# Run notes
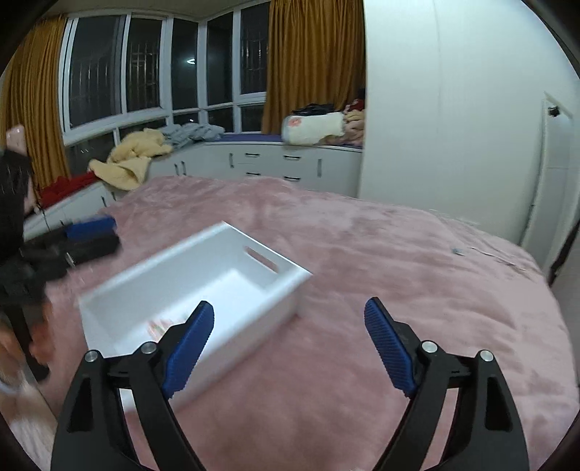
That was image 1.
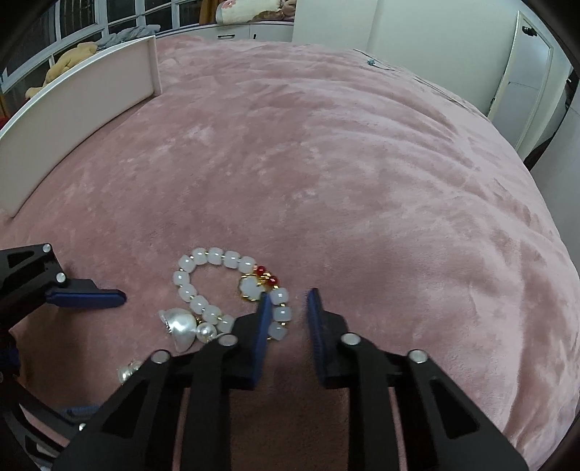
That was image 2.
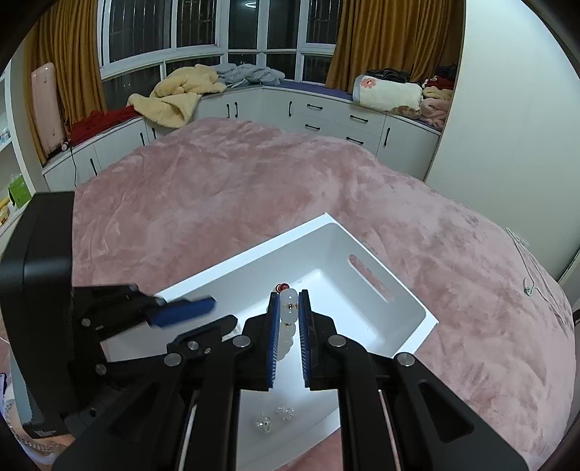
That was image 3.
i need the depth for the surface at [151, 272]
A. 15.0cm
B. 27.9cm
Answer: B.
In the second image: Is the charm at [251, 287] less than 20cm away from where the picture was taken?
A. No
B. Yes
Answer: B.
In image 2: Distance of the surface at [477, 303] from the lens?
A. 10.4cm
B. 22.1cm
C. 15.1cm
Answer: A.
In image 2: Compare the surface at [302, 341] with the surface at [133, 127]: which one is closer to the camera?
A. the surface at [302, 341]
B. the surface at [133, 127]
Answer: A.
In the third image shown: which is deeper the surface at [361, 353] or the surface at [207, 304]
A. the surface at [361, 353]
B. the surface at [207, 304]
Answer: B.
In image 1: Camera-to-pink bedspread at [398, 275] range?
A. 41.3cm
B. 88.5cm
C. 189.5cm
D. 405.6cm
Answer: A.
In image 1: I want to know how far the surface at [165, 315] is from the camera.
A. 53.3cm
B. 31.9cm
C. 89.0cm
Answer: B.
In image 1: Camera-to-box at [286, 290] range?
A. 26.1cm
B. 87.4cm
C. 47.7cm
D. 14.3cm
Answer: A.
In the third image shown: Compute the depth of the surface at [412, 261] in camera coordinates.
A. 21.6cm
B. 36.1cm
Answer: B.
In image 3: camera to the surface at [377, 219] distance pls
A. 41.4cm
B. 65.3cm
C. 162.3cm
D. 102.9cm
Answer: A.
